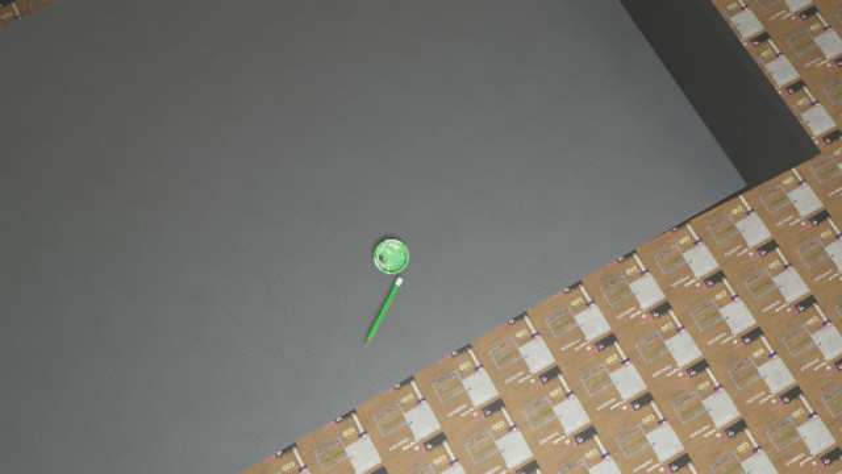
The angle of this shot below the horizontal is 79°.
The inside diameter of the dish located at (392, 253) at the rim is 5.7 centimeters.
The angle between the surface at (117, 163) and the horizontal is 0°.
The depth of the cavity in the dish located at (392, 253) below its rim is 0.8 centimeters.
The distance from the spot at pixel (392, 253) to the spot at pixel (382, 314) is 11.0 centimeters.
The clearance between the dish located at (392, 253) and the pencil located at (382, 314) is 0.9 centimeters.
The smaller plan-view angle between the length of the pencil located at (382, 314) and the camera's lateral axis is 63°.
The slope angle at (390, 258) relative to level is 0°.
